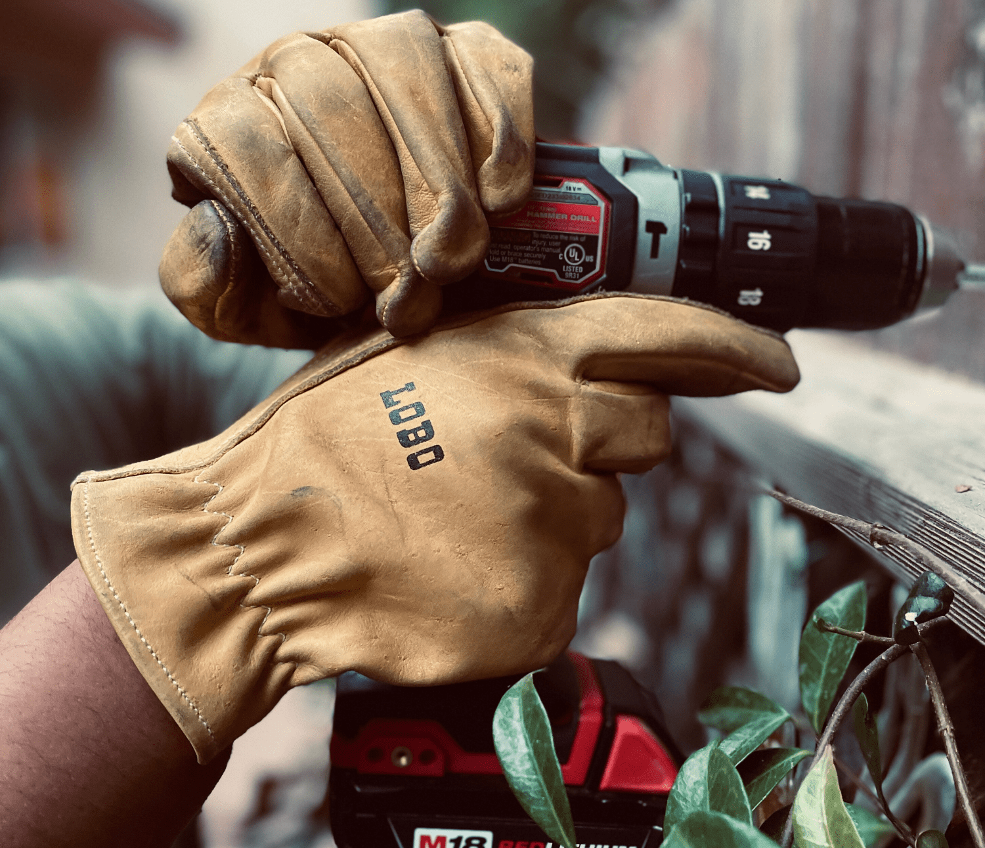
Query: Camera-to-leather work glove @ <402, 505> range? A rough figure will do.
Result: Estimated at 26 cm.
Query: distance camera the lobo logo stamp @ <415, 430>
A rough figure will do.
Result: Approximately 27 cm.
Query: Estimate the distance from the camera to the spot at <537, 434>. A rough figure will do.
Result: I'd estimate 27 cm.
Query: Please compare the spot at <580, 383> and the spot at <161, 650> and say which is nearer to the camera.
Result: The spot at <161, 650> is closer to the camera.
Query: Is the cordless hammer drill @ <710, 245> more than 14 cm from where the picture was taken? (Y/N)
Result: Y
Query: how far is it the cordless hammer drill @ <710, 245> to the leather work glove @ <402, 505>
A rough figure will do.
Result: The distance is about 13 cm.
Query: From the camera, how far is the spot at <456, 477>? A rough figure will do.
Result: It's roughly 26 cm from the lens.
